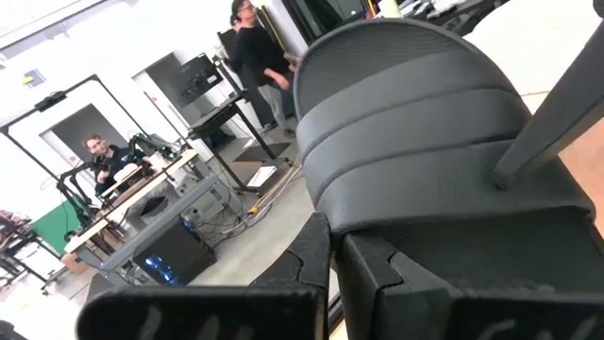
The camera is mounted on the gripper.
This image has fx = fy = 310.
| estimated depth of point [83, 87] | 3.11 meters |
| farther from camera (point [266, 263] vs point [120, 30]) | point [120, 30] |
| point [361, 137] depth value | 0.11 meters |
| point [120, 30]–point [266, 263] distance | 3.25 meters |
